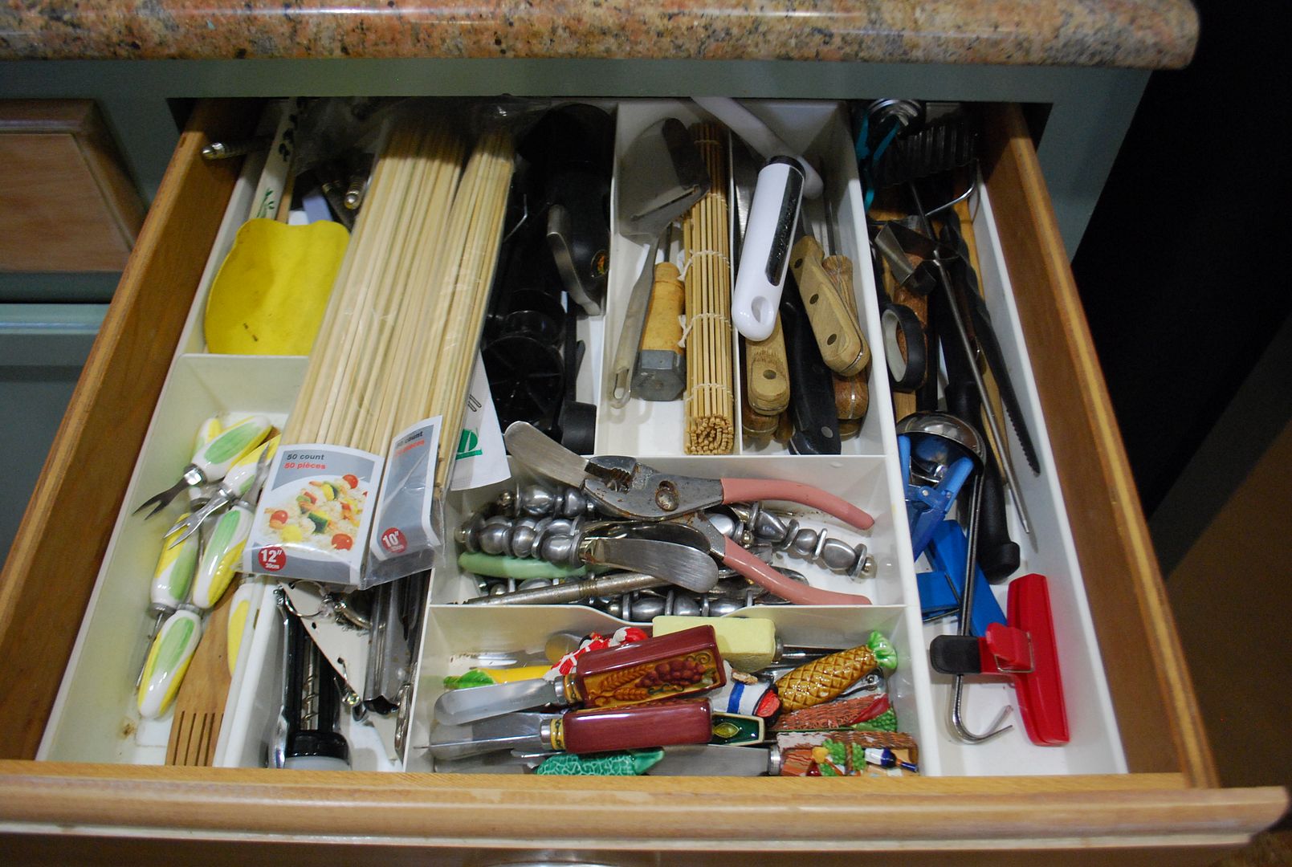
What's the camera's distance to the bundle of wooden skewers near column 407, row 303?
66.0 cm
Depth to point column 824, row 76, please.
60.6 cm
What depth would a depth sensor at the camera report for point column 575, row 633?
61.9 cm
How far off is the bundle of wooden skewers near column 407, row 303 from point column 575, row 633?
21.6 cm
